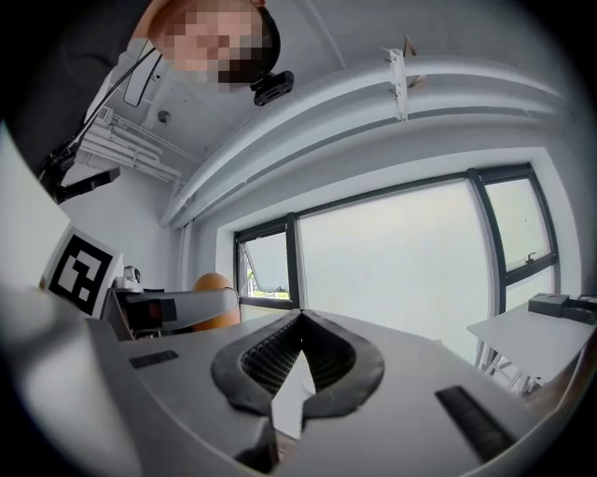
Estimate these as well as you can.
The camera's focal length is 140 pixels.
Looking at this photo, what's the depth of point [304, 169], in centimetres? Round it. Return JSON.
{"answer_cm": 103}
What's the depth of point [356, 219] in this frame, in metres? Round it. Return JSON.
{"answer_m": 1.11}
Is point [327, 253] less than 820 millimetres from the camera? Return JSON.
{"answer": false}
